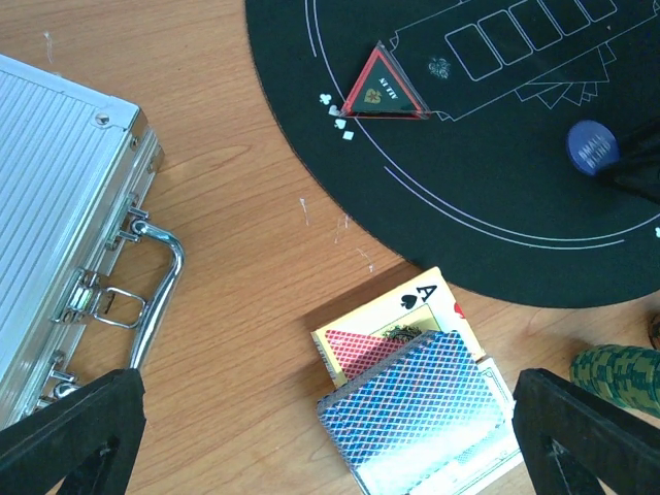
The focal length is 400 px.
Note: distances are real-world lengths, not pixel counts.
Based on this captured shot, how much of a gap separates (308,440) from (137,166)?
0.631 feet

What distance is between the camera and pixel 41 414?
0.069 meters

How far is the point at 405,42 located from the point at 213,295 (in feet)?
0.796

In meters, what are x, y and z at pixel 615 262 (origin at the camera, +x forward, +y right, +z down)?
(0.311, 0.225, 0.010)

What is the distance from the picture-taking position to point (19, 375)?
0.185m

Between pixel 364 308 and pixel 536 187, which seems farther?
pixel 536 187

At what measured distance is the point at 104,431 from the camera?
79mm

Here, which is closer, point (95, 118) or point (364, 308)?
point (95, 118)

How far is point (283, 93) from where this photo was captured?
0.954 ft

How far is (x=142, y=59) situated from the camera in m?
0.279

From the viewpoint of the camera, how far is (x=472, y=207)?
0.299 metres

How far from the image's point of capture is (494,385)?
0.257 m

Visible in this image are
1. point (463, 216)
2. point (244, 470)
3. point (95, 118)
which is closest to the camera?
point (95, 118)

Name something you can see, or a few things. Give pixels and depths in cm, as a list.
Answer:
- silver aluminium case [52,206]: 19.0 cm
- grey-backed card deck [418,414]: 22.7 cm

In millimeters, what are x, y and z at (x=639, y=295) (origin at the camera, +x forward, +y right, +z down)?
(309, 243, 36)

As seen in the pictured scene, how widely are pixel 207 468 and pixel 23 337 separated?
125 millimetres

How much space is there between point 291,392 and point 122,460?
0.174 metres

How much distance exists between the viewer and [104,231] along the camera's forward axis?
0.216 meters
